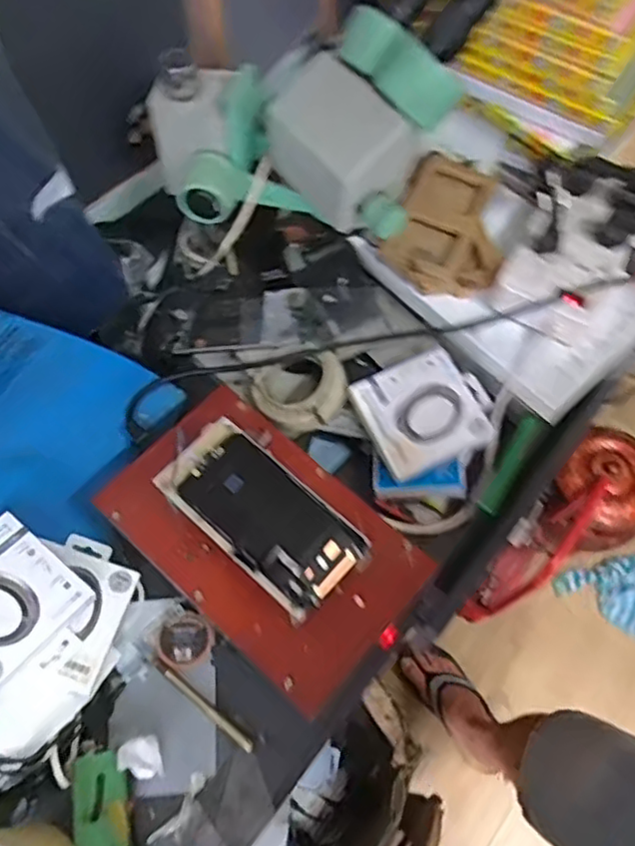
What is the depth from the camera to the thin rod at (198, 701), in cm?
57.2
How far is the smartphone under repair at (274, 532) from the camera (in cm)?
51.4
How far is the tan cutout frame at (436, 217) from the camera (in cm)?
70.6
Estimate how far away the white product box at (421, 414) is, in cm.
64.6
